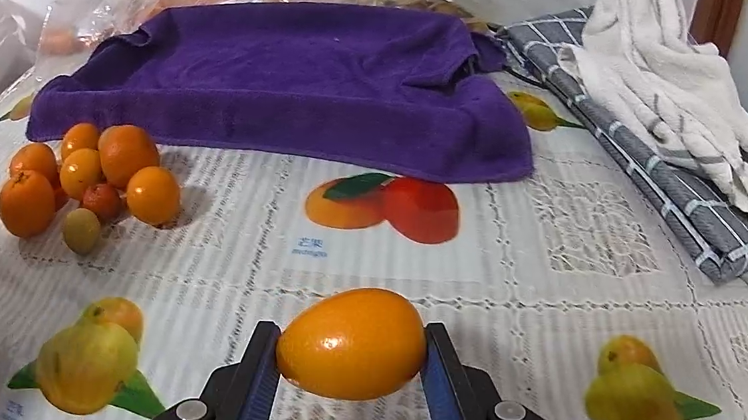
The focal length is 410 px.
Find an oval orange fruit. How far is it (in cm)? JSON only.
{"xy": [354, 345], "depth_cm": 9.8}
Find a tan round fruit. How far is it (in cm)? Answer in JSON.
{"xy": [81, 231], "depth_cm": 18.4}
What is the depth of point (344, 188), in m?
0.231
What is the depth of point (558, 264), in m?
0.193
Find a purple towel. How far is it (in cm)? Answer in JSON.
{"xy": [358, 84], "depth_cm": 30.7}
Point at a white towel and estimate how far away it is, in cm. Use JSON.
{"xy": [672, 90], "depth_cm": 22.1}
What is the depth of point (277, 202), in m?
0.222
